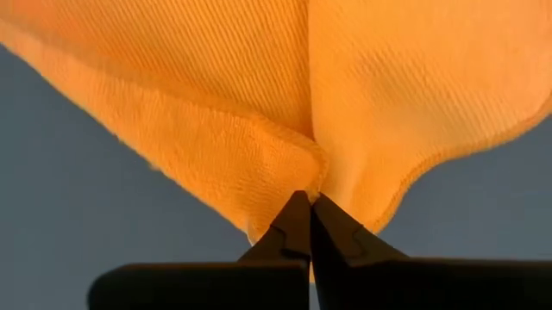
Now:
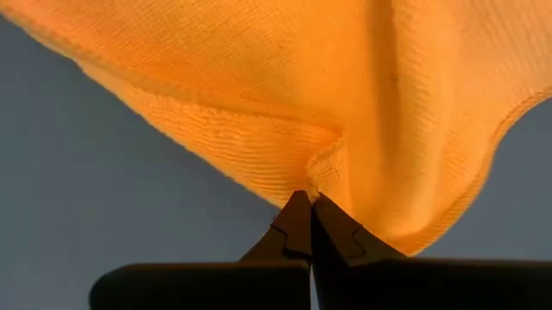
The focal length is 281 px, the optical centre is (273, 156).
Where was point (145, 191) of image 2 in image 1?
[77, 199]
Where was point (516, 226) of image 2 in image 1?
hidden
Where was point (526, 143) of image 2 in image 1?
[420, 200]
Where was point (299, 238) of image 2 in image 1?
on the gripper
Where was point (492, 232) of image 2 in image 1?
hidden
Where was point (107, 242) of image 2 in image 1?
[34, 242]
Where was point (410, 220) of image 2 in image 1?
hidden
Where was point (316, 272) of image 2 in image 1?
on the gripper
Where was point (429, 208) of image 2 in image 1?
hidden
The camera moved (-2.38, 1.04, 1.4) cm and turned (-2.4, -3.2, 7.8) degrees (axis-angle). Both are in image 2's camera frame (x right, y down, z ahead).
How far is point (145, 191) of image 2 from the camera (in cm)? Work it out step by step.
In image 1: (77, 199)
Lens distortion: small
With the camera's turn undone = (77, 199) rotated by (2.4, 3.2, -7.8) degrees = (107, 210)
Shift in x = 107 − 145 = -38 px
Pixels from centre = 107 − 273 = -166 px
Depth = (focal length × move right − pixels from centre × move ahead) ÷ shift = (281 × (-2.38) − (-166) × 1.4) ÷ (-38) = (-668.78 − (-232.4)) ÷ (-38) = -436.38 ÷ (-38) = 11.5 cm
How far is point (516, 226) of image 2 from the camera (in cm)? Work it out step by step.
In image 1: hidden, so can't triangulate
Depth ≈ 12.0 cm
